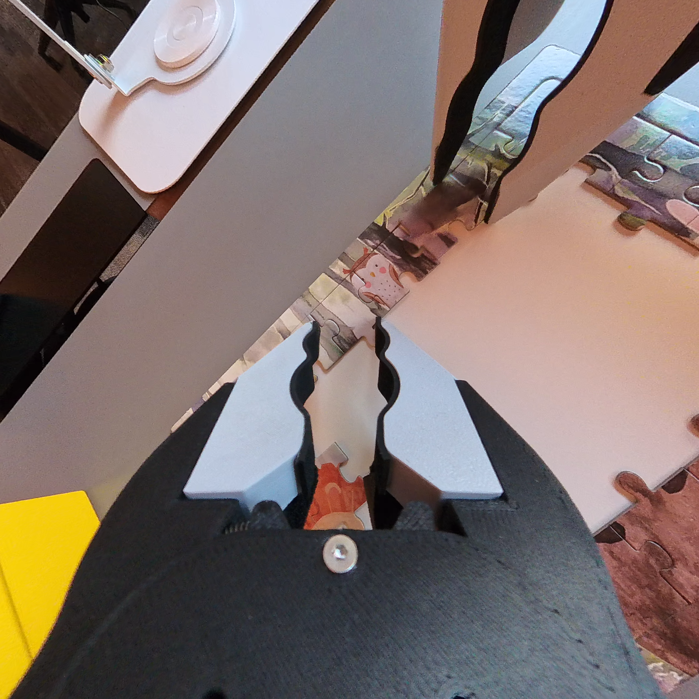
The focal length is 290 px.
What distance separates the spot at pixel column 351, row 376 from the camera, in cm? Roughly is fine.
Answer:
Looks like 15 cm.
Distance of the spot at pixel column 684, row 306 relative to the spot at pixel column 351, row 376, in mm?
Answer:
~141 mm
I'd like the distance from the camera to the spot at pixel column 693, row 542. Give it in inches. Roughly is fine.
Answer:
4 in, roughly.
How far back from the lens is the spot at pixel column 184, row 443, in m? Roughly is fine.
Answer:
It's about 0.07 m away.
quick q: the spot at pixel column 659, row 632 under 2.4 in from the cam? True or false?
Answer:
False
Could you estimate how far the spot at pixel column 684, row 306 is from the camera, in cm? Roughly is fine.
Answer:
The spot at pixel column 684, row 306 sits about 12 cm away.
